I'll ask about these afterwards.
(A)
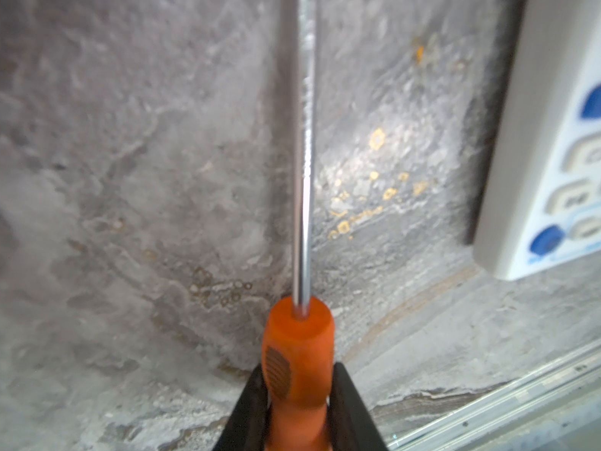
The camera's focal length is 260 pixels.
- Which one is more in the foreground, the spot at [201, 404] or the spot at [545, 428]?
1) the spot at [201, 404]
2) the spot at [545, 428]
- 1
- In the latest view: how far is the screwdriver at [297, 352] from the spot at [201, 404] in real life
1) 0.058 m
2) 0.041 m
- 1
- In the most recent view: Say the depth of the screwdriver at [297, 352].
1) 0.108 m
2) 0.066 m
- 2
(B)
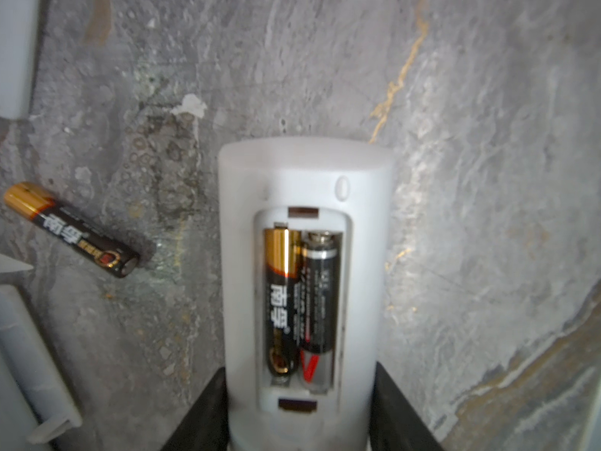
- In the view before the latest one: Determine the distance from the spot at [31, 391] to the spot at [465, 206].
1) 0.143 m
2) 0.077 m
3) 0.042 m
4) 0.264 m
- 1
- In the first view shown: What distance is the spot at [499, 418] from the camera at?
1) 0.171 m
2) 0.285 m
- 1
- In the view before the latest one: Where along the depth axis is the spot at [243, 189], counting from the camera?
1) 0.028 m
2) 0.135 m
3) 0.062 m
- 3
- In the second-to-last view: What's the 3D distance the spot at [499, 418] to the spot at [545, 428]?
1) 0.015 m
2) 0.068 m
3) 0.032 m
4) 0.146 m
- 2
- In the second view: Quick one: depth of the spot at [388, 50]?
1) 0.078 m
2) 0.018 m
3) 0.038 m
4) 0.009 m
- 1
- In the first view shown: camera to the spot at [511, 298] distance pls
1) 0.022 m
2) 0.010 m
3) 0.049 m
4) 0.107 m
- 4
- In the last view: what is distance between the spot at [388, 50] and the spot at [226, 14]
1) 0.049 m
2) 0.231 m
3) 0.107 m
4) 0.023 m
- 1
